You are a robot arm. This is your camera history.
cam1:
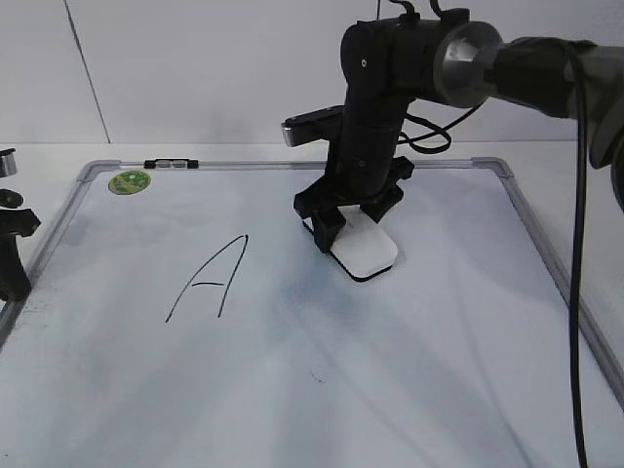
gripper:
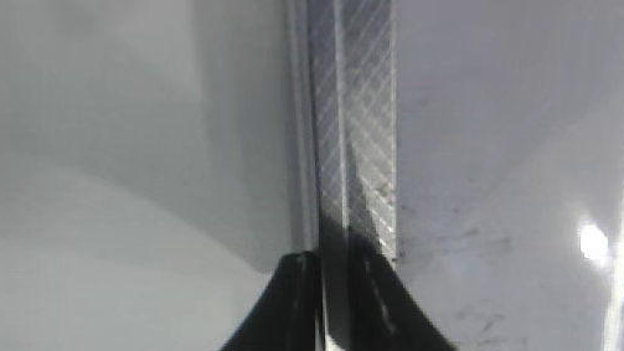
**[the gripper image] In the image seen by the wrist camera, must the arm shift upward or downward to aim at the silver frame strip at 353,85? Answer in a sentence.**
To line up on the silver frame strip at 353,85, the camera view shows the gripper should go up.

